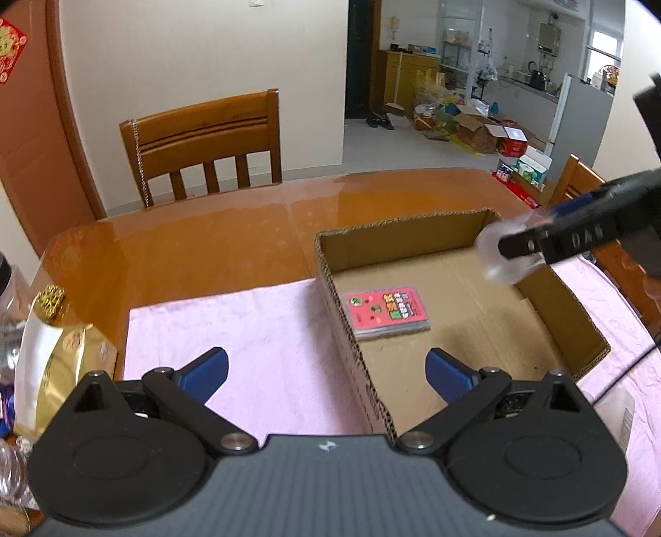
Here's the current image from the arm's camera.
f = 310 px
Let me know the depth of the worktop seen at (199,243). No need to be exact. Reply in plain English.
I'd estimate 416mm.

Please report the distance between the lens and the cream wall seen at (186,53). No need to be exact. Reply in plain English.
I'd estimate 1277mm.

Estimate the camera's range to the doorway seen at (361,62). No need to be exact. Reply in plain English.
It's 3078mm away.

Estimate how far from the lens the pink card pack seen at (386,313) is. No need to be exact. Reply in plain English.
Around 304mm.

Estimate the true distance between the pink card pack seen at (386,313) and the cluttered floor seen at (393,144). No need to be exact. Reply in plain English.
About 2750mm apart.

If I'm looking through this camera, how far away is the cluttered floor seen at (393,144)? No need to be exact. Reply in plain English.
About 2665mm.

